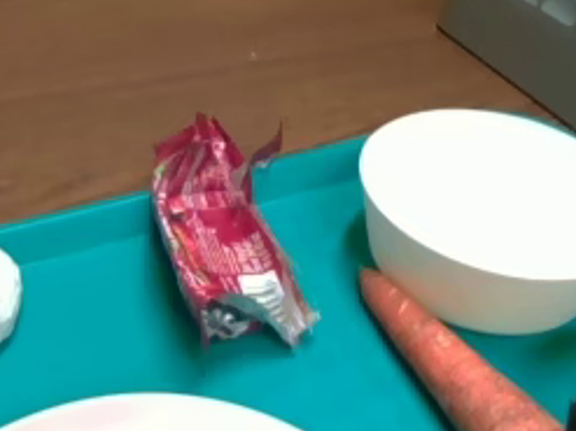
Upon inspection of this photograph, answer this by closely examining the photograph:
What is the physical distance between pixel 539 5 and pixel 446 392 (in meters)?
0.29

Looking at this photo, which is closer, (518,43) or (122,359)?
(122,359)

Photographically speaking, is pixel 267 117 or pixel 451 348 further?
pixel 267 117

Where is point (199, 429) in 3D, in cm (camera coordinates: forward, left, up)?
(26.2, 3.1, -7.2)

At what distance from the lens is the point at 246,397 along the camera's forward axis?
0.30 metres

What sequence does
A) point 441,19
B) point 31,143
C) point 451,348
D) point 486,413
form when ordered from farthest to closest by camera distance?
1. point 441,19
2. point 31,143
3. point 451,348
4. point 486,413

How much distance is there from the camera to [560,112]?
483mm

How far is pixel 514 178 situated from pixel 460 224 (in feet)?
0.12

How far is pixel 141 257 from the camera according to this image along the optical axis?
351 mm

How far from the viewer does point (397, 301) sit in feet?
1.05

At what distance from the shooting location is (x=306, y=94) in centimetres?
48.5

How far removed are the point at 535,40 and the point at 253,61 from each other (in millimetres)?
182

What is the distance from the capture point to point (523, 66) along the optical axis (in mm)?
503

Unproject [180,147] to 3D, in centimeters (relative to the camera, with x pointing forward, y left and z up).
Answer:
(35.9, 5.2, 3.3)

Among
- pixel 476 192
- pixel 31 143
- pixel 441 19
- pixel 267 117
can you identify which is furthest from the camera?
pixel 441 19

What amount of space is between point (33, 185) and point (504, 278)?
0.24 m

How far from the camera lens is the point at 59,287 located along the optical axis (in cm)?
33.0

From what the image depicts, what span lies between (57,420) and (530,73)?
37.5 centimetres

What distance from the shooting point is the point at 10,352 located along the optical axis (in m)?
0.30

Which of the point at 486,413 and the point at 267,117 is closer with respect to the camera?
the point at 486,413

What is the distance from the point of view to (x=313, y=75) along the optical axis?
0.51m

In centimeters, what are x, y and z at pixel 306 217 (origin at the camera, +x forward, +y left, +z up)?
(38.3, -0.8, -0.1)

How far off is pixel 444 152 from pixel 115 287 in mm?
167
